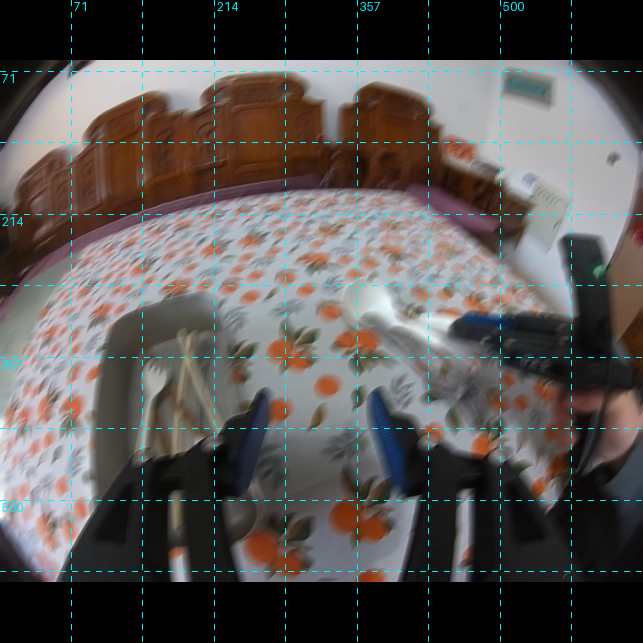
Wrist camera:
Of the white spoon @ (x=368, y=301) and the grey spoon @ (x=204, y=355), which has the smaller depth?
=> grey spoon
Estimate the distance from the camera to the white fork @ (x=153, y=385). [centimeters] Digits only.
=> 17.9
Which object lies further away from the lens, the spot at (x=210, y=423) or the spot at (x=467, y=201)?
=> spot at (x=467, y=201)
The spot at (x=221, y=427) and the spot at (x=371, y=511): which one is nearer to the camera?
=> spot at (x=371, y=511)
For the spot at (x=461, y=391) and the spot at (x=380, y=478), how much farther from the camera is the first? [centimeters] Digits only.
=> 5.5
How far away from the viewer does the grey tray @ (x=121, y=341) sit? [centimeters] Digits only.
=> 19.0
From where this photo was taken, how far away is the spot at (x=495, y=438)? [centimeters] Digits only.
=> 18.3
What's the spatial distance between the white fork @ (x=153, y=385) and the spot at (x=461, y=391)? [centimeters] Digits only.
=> 29.6
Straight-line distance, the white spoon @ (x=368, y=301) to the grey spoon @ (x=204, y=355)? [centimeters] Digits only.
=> 18.4
